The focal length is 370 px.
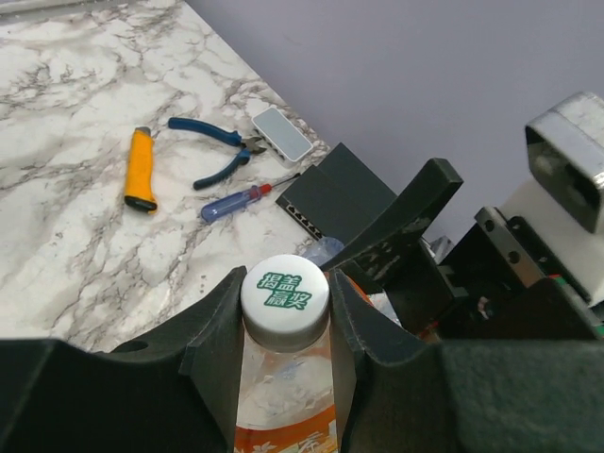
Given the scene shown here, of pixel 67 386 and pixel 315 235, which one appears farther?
pixel 315 235

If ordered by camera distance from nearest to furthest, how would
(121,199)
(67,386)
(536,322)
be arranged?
(67,386) < (536,322) < (121,199)

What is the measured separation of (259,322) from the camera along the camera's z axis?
11.5cm

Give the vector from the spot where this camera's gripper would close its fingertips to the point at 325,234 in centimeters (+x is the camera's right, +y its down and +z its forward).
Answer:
(3.8, -1.4, 42.5)

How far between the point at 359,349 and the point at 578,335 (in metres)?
0.12

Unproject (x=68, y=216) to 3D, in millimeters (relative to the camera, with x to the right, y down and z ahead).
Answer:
(-273, -17, 422)

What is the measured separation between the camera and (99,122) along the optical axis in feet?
1.62

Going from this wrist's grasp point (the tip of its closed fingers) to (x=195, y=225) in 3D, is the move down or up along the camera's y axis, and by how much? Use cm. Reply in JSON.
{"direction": "up", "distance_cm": 2.7}

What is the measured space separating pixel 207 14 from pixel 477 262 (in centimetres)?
75.8

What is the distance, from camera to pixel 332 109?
0.71 metres

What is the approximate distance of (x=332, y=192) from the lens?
2.041ft

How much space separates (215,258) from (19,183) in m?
0.24

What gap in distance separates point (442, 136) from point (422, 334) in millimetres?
494

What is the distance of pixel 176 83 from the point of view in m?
0.59

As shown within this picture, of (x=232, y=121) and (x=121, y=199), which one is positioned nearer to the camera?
(x=121, y=199)

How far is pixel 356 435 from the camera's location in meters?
0.07

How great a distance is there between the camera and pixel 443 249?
720 mm

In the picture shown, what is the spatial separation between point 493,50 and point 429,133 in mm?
155

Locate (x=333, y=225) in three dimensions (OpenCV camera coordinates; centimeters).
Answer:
(4.5, -1.0, 59.1)

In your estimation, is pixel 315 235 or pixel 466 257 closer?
pixel 466 257

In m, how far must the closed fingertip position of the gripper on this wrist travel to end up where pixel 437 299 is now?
0.10

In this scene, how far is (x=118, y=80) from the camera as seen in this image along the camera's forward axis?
0.54 meters

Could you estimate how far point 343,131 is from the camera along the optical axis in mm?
723

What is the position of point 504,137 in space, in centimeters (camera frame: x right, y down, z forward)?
(31.5, -14.8, 58.0)

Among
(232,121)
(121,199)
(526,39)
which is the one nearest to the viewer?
(121,199)

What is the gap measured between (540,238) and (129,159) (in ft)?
1.55

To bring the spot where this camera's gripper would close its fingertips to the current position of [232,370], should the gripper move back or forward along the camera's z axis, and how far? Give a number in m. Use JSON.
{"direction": "back", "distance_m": 0.038}
